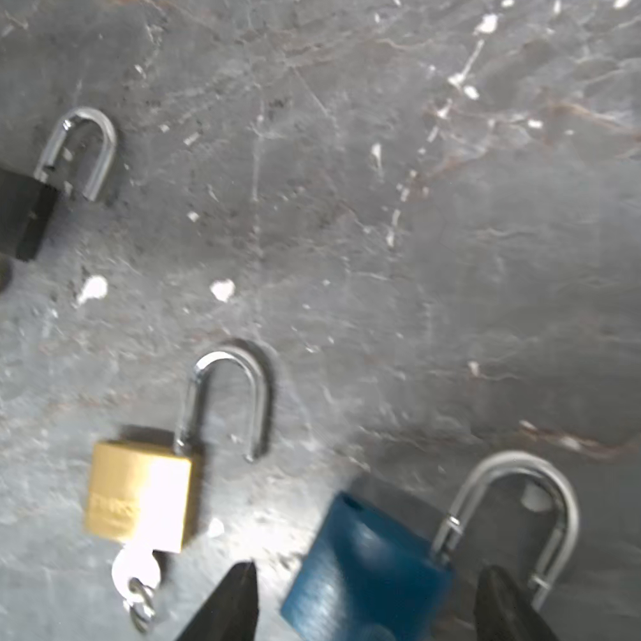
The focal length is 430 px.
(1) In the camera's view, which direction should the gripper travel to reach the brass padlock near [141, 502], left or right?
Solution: Left.
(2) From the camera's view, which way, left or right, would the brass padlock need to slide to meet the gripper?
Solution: Right.
